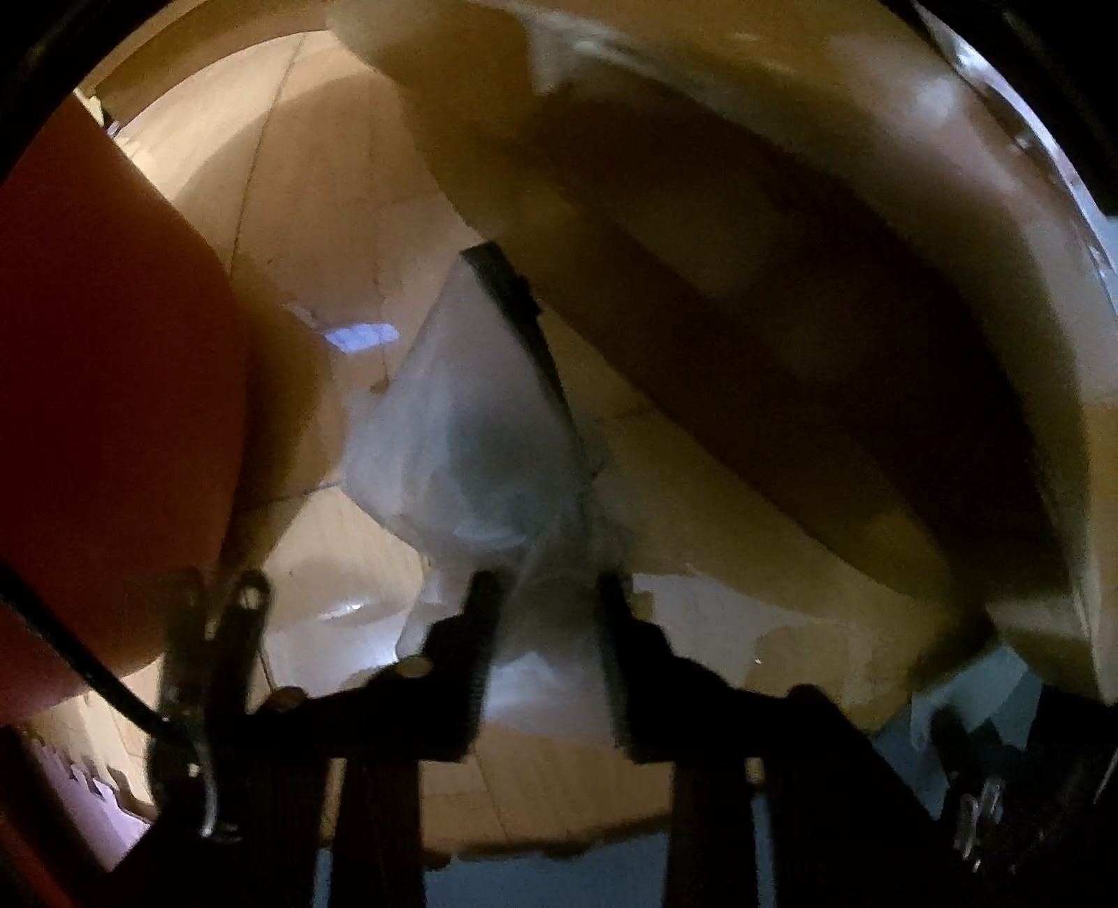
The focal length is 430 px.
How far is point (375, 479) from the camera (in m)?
0.133
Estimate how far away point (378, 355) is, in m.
0.137
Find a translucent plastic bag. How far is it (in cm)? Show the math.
Pixel: (467, 462)
Opposite edges: (402, 539), (593, 478)
Apparent size = √((593 - 402)² + (539 - 478)²) = 201 px
Real size ≈ 6.3 cm
Depth = focal length · real size / apparent size = 430 · 6.3 / 201 = 13.5 cm
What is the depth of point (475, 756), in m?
0.125
